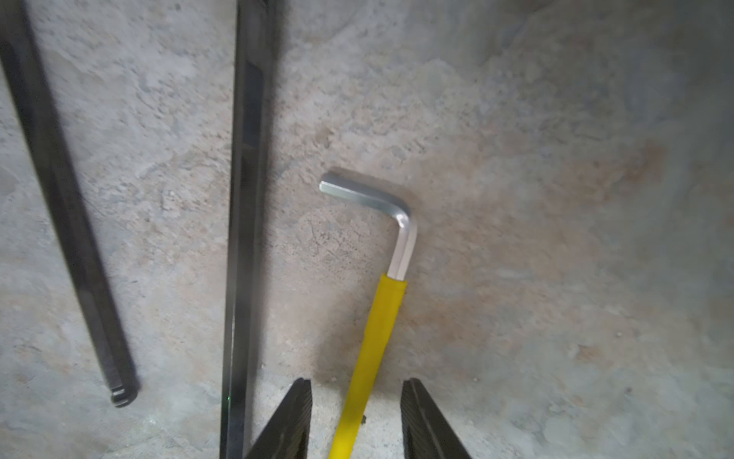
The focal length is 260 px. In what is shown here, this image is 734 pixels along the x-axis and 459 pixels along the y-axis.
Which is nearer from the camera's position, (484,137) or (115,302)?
(484,137)

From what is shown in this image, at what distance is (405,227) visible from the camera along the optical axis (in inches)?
3.66

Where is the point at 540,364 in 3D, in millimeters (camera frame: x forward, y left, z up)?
(100, -71, -45)

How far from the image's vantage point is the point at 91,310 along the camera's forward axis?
0.337 feet

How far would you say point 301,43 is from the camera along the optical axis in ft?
0.280

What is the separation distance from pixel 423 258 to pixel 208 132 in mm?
89

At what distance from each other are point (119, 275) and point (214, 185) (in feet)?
0.185

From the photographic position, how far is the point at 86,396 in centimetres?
11.8

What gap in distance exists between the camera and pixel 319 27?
0.276ft

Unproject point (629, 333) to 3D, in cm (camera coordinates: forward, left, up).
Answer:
(9.5, -10.0, -3.2)

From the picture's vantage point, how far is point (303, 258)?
3.88 inches

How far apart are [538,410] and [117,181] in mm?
185

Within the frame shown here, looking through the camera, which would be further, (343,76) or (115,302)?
(115,302)

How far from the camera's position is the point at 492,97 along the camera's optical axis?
8.5cm

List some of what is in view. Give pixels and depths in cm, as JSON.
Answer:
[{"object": "desktop", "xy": [556, 238], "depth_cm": 9.1}, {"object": "yellow-sleeved hex key", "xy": [381, 326], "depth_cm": 9.2}, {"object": "black hex key", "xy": [244, 238], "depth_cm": 9.2}]

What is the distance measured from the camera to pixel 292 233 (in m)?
0.097

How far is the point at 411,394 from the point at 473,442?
5.0 cm
